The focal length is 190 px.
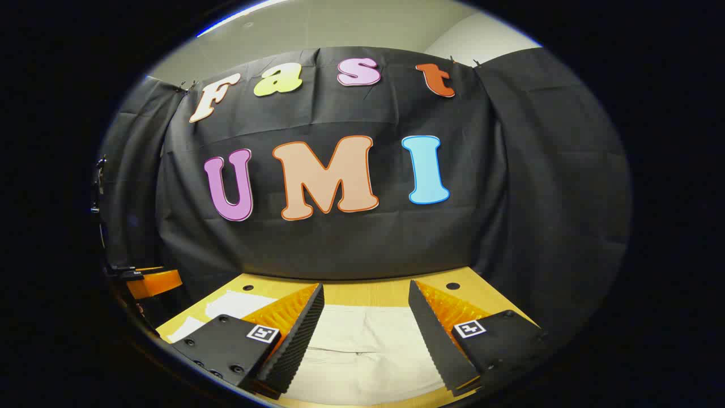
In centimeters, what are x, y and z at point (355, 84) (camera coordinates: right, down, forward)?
(-3.3, -62.8, 62.9)

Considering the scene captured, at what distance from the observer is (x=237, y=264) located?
2.332 ft

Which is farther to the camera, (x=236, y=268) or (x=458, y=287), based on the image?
(x=236, y=268)

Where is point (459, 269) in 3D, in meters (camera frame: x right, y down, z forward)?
(0.442, 0.312, 0.705)

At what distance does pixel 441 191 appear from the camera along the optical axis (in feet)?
2.207

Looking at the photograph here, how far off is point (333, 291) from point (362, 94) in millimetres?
927

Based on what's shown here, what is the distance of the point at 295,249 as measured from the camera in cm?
69.1

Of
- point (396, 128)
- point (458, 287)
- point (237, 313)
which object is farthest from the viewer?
point (396, 128)

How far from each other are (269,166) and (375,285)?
2.203 feet

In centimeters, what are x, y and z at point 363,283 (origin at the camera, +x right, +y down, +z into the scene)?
(0.4, 35.0, 70.4)

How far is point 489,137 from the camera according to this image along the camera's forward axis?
0.661m

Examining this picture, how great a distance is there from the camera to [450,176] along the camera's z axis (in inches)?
26.58

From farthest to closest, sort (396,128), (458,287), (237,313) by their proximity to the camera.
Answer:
(396,128) > (458,287) > (237,313)

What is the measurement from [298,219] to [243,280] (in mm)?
486

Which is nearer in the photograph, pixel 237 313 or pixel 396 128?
pixel 237 313

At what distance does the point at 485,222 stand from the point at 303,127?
90.5 centimetres

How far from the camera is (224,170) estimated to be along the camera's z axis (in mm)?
573

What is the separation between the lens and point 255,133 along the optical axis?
583 mm

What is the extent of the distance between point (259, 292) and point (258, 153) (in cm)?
64.5

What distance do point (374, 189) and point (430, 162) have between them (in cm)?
26.0

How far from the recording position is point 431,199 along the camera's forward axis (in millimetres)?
673

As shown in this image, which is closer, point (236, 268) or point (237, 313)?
point (237, 313)

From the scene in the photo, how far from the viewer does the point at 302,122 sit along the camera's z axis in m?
0.612
